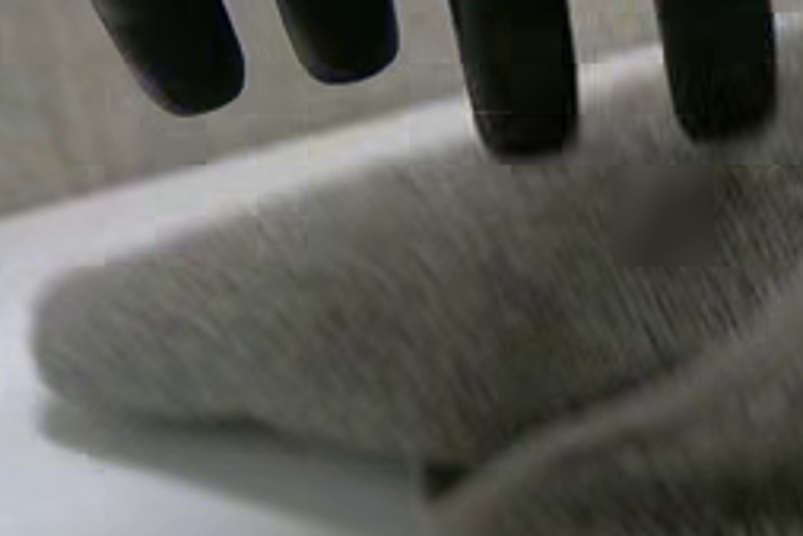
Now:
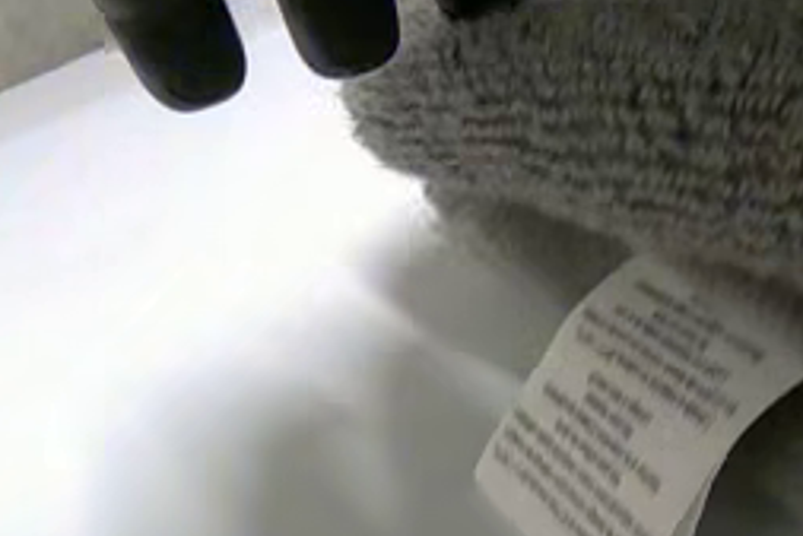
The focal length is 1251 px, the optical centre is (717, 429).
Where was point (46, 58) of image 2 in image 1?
out of view
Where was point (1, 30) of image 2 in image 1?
out of view
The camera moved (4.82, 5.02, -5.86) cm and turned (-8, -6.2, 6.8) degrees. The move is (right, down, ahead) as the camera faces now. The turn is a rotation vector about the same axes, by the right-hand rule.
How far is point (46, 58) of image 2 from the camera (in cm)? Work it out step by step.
In image 1: out of view, so can't triangulate
Depth by eye ≈ 59.8 cm
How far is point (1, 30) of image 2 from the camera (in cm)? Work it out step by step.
In image 1: out of view, so can't triangulate
Depth by eye ≈ 58.5 cm
